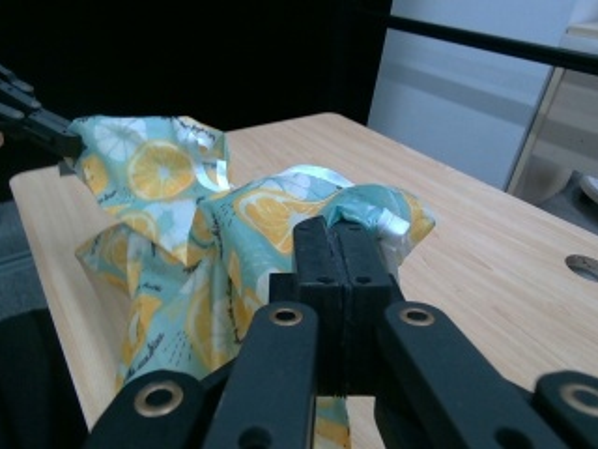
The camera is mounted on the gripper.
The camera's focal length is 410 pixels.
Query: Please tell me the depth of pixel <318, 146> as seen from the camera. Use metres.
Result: The depth is 0.712 m.
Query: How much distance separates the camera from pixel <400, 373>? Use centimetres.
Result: Approximately 6.3 cm.
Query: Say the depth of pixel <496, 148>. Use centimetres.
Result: It's about 151.5 cm away.
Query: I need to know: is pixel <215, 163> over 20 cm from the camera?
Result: Yes.
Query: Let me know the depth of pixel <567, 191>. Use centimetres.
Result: Roughly 187.2 cm.
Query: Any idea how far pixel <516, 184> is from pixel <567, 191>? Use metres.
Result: Approximately 0.545 m.
